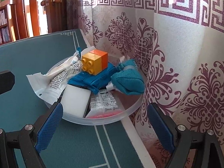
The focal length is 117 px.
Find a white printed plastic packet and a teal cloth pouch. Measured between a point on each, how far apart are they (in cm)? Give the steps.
White printed plastic packet: pixel (53, 82), depth ≈ 18.5 cm
Teal cloth pouch: pixel (127, 80), depth ≈ 20.2 cm
Gap across the image ≈ 12.7 cm
Depth gap = 20.2 - 18.5 = 1.7 cm
Straight-line distance = √(gap across the image² + depth gap²) = √(12.7² + 1.7²) = 12.8 cm
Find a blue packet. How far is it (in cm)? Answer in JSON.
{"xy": [93, 79], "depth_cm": 20.1}
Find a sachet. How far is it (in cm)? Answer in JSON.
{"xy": [102, 105], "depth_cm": 19.3}
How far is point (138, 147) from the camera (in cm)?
15.2
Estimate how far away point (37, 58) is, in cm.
38.5
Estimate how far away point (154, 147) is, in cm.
14.5
